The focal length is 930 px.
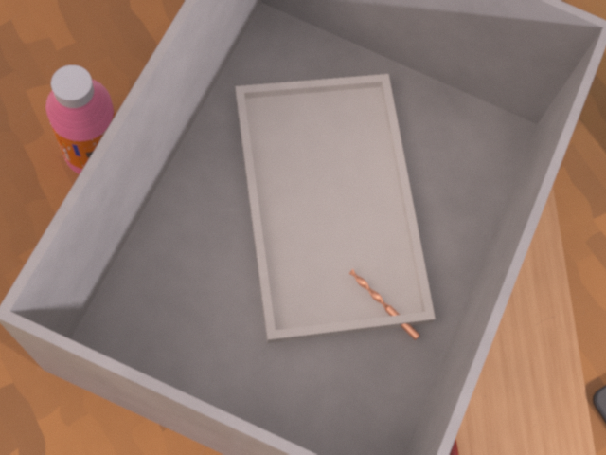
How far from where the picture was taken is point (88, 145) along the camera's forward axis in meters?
0.762

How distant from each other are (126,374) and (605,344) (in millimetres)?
428

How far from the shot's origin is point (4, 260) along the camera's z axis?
79.0cm

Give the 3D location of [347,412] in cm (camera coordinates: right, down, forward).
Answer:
(3.6, 15.2, 76.2)

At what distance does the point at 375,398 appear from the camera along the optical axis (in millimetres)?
768

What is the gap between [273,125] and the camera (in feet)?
2.769

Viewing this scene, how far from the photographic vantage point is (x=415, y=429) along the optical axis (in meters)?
0.754

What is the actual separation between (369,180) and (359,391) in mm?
188

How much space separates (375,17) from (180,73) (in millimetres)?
199

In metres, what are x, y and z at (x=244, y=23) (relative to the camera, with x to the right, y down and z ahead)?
(-0.054, -0.189, 0.864)

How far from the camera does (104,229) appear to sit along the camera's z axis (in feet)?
2.378

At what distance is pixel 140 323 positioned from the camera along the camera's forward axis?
77.6 centimetres

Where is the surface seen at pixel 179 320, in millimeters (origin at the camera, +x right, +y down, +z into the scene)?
(-103, 78, 779)

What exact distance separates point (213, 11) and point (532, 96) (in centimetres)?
29.5

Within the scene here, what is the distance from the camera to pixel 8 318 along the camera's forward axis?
60.2 centimetres

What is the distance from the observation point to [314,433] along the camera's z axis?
2.476 ft
